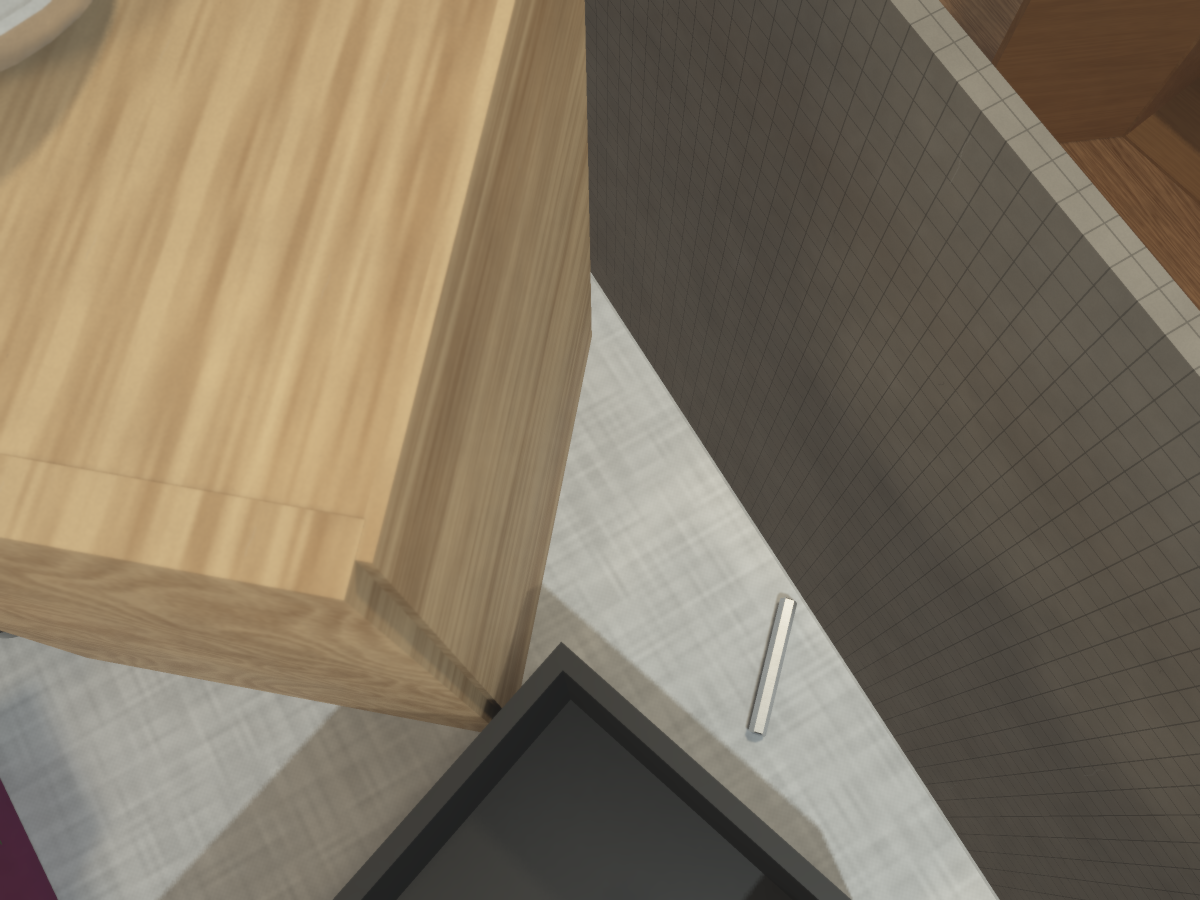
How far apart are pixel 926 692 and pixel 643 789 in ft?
1.706

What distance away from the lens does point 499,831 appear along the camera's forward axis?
0.546 meters

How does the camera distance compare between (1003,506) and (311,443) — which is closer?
(311,443)

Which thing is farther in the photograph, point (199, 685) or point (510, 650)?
point (199, 685)

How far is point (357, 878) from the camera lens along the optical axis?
43.0 centimetres

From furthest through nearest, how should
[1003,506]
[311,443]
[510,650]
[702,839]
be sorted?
[1003,506], [702,839], [510,650], [311,443]

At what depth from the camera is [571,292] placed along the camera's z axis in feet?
1.603

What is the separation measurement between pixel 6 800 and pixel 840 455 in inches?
24.48

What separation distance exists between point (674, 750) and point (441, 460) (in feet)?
0.739

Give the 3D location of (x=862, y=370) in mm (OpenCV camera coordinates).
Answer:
(184, -56, 768)

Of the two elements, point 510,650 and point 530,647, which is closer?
point 510,650

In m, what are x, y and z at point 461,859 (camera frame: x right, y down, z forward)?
(-0.068, 0.202, 0.542)

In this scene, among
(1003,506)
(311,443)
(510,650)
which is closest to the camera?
(311,443)

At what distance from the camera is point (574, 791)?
552 mm

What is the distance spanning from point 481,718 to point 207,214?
0.279 metres

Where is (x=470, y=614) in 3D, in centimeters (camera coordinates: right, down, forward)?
(-4.2, 5.3, 35.6)

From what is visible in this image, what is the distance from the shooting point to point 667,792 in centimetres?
55.2

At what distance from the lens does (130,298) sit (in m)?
0.235

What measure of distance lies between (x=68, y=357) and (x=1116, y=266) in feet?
1.395

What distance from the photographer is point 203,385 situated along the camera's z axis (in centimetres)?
22.9

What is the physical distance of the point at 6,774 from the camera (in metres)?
0.558

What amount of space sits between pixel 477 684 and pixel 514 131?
21.4 centimetres

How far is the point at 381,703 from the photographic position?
19.31 inches
